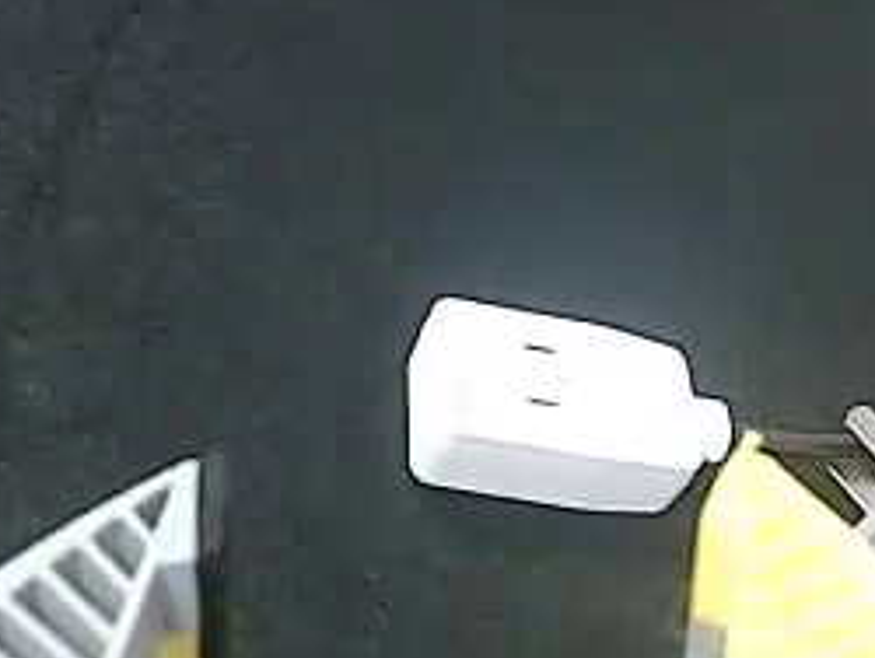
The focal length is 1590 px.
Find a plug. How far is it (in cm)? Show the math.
Location: (540, 411)
Edge pixels: (407, 385), (731, 443)
Span in pixels = sqrt((731 - 407)^2 + (443 - 385)^2) = 329 px
Real span ≈ 5.9 cm
Distance = focal length * real span / span in pixels = 1590 * 5.9 / 329 = 28.5 cm
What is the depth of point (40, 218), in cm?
29.7
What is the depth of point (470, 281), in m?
0.31
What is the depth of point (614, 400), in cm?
27.4
